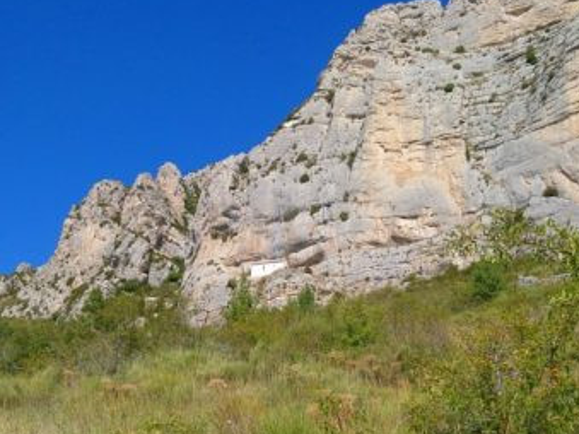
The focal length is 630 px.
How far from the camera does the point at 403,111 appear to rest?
35788mm

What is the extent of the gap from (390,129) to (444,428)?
3219 cm

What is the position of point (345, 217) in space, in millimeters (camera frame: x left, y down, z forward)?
(-2978, 128, 34091)

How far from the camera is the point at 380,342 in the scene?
11.0 metres

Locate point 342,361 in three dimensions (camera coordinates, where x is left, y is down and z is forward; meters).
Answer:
(-0.73, 2.03, 8.71)

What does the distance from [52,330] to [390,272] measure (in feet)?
61.8

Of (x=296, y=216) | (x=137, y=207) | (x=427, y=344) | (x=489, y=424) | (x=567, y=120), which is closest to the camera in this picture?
(x=489, y=424)

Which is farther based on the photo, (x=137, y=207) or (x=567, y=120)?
(x=137, y=207)

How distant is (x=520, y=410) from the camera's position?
361cm

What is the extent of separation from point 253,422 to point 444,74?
114ft

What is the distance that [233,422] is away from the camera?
15.7 ft

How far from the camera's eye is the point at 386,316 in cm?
1462

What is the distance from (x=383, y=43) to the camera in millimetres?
41083

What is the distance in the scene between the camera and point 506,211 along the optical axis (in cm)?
306

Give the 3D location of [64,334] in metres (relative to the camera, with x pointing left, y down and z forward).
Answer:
(5.31, 2.76, 14.47)

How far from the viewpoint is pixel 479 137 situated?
3325 cm

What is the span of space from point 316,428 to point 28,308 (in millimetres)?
56517

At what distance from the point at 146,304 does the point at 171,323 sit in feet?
95.1

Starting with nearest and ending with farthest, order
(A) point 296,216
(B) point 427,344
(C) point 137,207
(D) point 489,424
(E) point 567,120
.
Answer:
(D) point 489,424, (B) point 427,344, (E) point 567,120, (A) point 296,216, (C) point 137,207

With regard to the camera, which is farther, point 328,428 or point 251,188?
point 251,188

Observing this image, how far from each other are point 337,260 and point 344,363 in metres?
24.6

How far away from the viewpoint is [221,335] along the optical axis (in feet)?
44.9

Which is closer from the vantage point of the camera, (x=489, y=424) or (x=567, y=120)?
(x=489, y=424)
